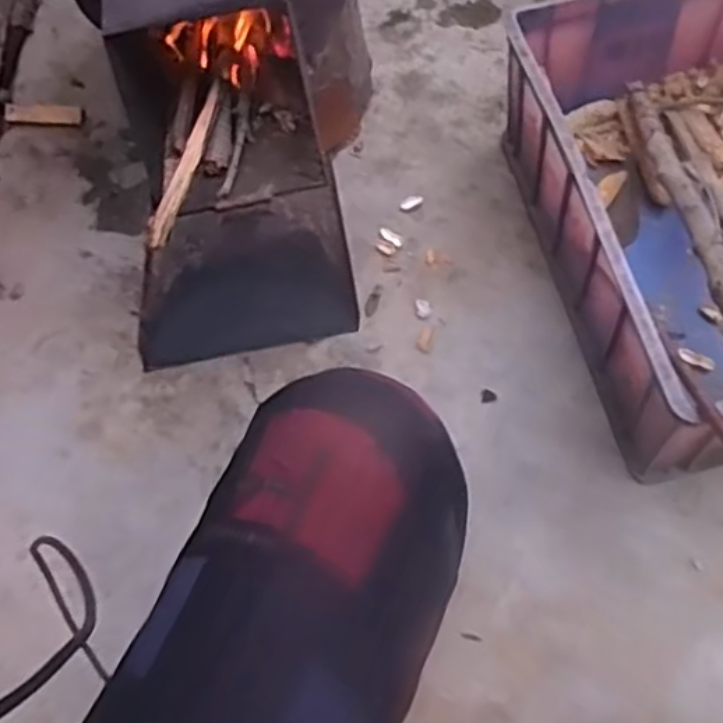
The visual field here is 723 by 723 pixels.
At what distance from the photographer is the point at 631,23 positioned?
0.898m

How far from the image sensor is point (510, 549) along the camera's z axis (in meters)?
0.863

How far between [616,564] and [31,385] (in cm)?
70.0

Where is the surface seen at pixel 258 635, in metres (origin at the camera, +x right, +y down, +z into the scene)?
(-0.046, 0.128, 0.428)

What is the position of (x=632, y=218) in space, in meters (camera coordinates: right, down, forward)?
(0.345, -0.182, 0.987)

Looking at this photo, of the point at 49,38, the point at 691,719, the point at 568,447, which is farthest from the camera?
the point at 49,38

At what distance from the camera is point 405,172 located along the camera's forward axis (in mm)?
1069

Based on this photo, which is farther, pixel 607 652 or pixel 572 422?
pixel 572 422

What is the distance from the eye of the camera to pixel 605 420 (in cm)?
92.0

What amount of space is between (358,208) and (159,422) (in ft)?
1.160

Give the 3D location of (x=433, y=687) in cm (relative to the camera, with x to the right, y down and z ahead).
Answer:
(7.5, 30.0, 83.3)

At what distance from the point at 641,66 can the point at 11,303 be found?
853 millimetres

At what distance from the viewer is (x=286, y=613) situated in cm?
43.0

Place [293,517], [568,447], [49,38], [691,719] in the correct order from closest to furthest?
[293,517], [691,719], [568,447], [49,38]

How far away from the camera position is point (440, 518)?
47.5cm

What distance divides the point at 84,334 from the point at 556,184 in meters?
0.605

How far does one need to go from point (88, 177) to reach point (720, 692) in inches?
37.79

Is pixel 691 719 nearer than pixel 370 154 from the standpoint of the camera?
Yes

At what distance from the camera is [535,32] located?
88.1 centimetres

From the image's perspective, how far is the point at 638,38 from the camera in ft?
3.038

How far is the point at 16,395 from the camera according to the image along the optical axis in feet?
3.381

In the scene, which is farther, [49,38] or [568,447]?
[49,38]

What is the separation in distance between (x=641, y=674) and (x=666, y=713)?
0.038 metres
